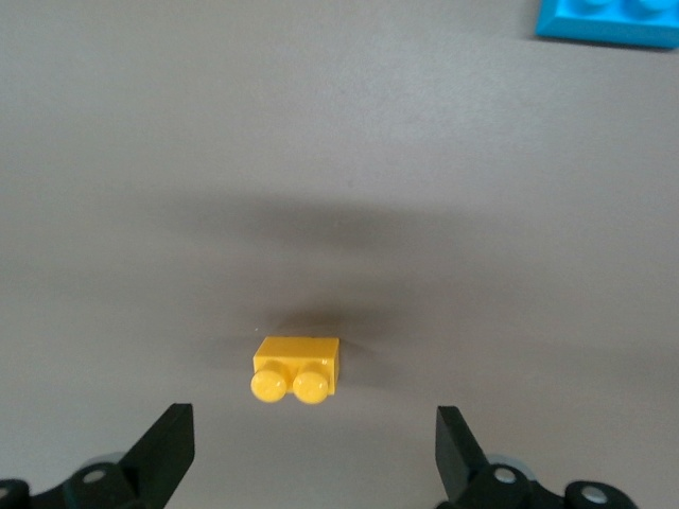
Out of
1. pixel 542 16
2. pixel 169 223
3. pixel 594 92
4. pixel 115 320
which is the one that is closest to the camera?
pixel 542 16

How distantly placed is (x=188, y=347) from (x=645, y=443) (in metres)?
0.394

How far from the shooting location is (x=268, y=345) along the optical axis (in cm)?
33.2

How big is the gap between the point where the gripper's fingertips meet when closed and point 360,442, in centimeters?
22.5

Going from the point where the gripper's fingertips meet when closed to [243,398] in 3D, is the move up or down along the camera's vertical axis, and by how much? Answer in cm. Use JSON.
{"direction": "down", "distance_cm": 6.0}

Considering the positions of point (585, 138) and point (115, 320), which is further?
point (115, 320)

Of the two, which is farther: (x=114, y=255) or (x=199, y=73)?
(x=114, y=255)

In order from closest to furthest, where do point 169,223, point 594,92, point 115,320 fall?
point 594,92 < point 169,223 < point 115,320

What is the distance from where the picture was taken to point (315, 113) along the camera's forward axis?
0.968 ft

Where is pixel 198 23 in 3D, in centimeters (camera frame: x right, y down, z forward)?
(-10.1, -16.5, 28.5)

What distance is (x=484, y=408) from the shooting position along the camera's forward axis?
345 mm

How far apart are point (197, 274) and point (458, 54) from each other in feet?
0.835

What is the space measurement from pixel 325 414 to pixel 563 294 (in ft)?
0.721

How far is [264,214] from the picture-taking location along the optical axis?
31.7cm

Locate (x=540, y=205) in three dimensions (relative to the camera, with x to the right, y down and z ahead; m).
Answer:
(0.145, -0.040, 0.300)

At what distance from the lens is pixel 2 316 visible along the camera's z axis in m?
0.358

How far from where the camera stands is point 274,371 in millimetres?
300

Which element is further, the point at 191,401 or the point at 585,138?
the point at 191,401

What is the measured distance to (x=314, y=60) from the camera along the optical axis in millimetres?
286

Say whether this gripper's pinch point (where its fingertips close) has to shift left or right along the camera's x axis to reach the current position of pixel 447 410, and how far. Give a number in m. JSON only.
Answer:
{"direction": "right", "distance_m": 0.047}

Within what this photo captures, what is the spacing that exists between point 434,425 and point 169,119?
327 millimetres

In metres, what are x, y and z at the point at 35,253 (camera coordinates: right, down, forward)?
(-0.256, -0.004, 0.340)

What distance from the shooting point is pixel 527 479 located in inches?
4.11

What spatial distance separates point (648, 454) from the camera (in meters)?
0.344

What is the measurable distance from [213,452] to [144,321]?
0.453ft

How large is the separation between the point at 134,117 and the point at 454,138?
23.7 centimetres

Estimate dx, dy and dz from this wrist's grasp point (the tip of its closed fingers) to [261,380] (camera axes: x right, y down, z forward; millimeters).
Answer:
(-48, 25, 132)
